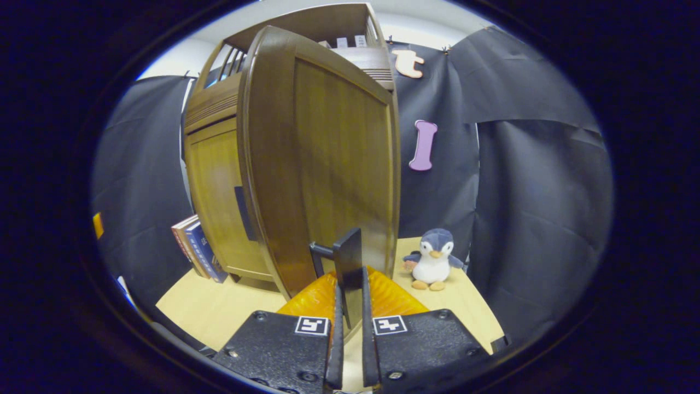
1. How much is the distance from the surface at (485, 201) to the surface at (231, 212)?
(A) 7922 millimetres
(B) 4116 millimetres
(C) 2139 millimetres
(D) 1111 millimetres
D
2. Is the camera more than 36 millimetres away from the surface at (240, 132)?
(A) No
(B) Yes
B
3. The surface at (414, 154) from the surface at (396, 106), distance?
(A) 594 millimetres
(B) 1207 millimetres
A
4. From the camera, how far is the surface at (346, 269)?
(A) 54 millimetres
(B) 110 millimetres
B
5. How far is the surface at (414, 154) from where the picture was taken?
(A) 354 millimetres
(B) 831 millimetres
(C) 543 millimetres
B
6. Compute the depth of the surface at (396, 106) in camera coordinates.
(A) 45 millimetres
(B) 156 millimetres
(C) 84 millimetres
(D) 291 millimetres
D
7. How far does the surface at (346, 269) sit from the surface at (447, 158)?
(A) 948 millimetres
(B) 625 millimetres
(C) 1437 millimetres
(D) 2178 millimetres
A
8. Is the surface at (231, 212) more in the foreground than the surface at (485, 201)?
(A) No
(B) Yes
B
